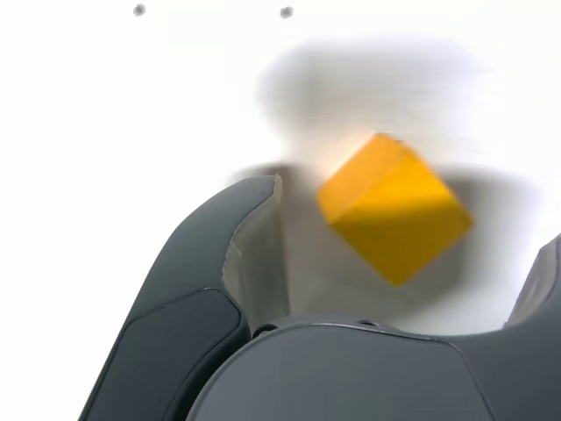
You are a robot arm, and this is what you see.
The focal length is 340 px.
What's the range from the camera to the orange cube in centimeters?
12
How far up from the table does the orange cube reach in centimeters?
4
